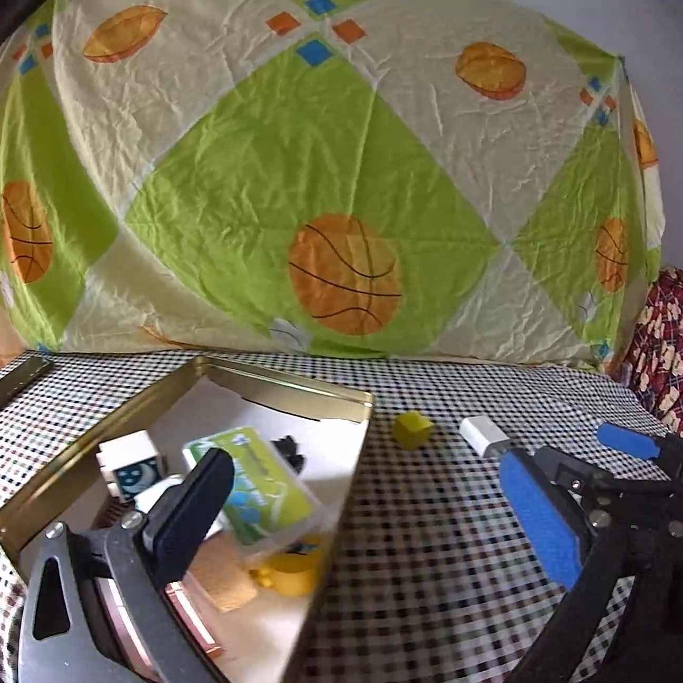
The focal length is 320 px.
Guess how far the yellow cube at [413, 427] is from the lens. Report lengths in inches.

I'd estimate 11.9 in.

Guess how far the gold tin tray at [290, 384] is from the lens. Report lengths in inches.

I'd estimate 12.2 in.

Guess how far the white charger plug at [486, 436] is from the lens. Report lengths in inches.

I'd estimate 12.1 in.

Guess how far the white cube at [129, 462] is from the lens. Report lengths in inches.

I'd estimate 6.1 in.

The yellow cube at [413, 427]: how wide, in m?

I'd say 0.041 m.

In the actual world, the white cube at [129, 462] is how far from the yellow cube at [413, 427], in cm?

Close to 24.5 cm.

